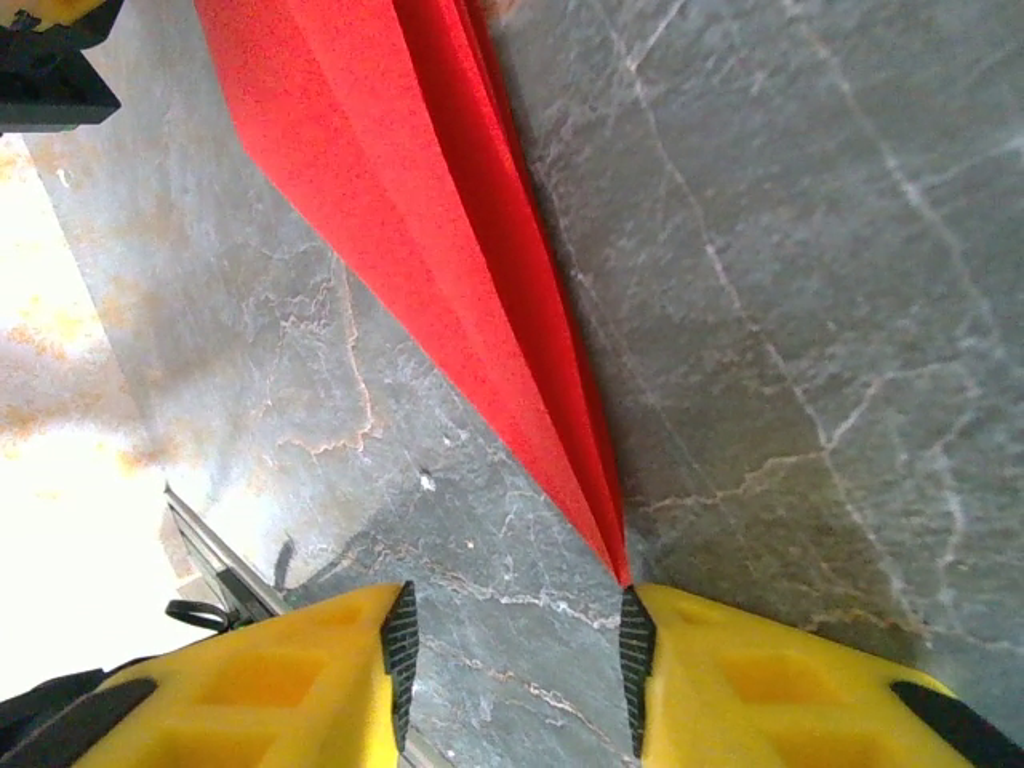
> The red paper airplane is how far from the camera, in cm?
9.3 cm
